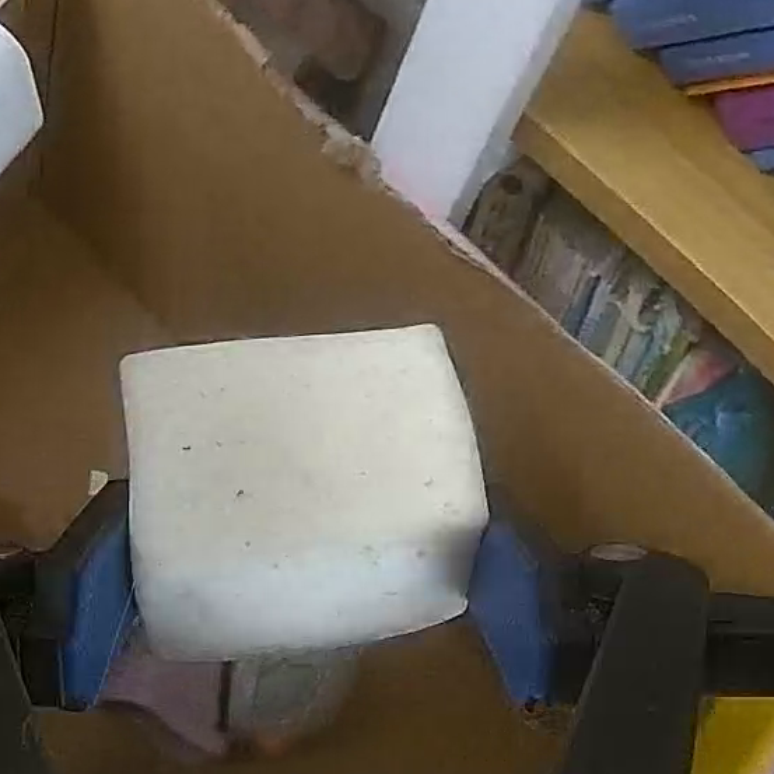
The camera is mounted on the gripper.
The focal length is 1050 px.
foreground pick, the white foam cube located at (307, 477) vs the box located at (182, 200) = the white foam cube
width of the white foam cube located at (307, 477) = 0.046 metres
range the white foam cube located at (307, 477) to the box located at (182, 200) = 0.140 metres
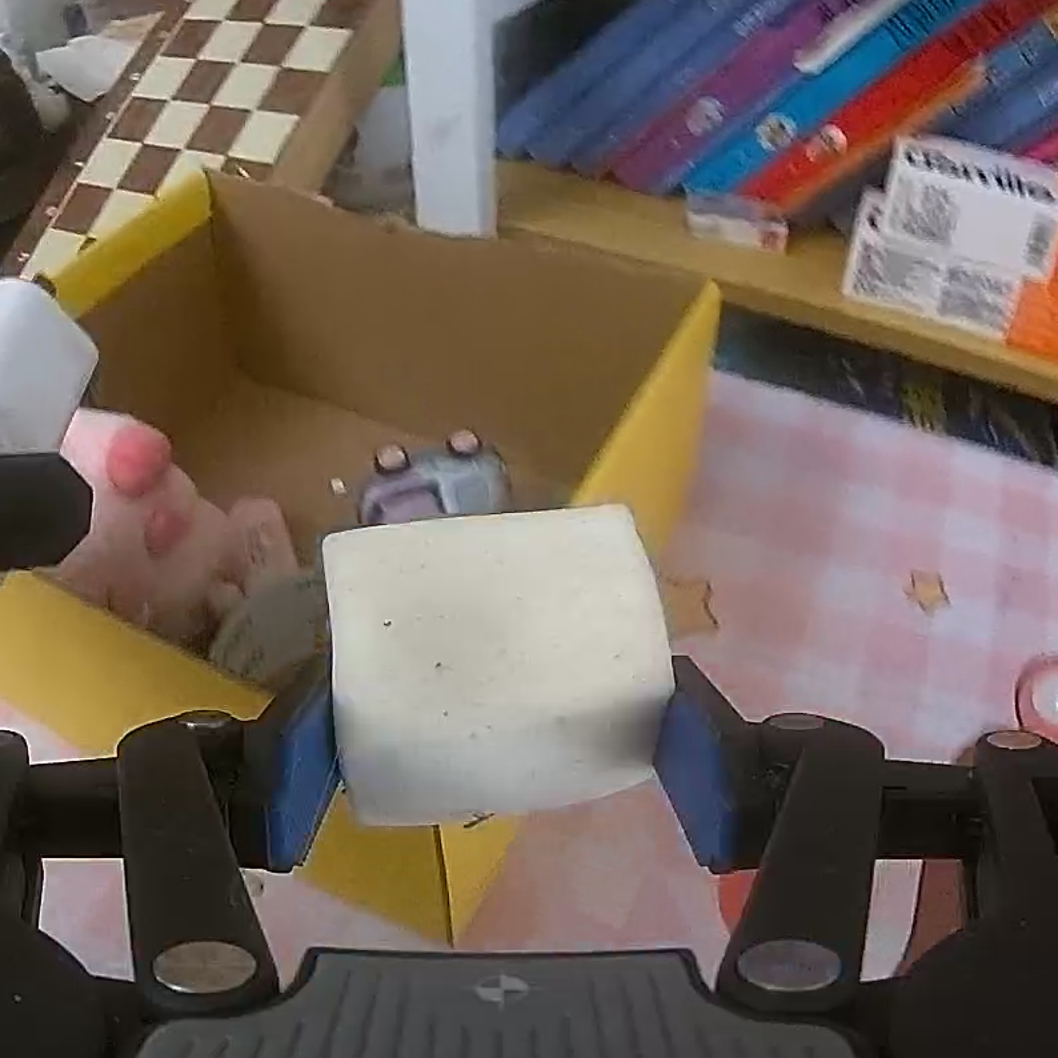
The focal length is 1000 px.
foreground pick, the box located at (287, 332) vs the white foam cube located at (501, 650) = the white foam cube
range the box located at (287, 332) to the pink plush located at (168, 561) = 0.168 metres
